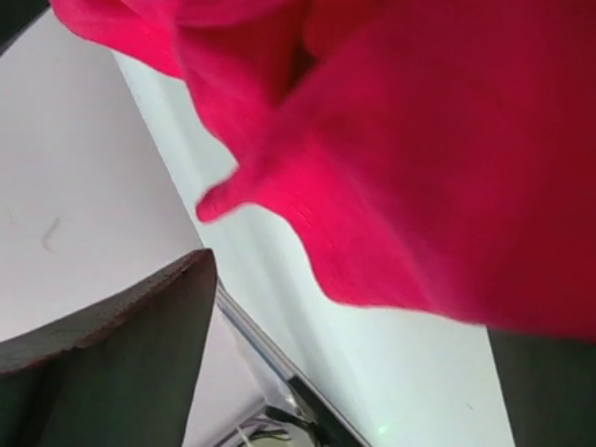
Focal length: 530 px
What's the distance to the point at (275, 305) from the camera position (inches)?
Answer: Roughly 16.4 in.
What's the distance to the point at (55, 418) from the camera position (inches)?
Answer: Roughly 2.9 in.
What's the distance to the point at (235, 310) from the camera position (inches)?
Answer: Roughly 23.5 in.
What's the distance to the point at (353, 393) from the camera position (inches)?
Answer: Roughly 14.1 in.
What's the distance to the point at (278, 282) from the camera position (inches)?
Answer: Roughly 14.5 in.
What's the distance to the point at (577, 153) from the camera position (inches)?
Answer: Roughly 3.1 in.
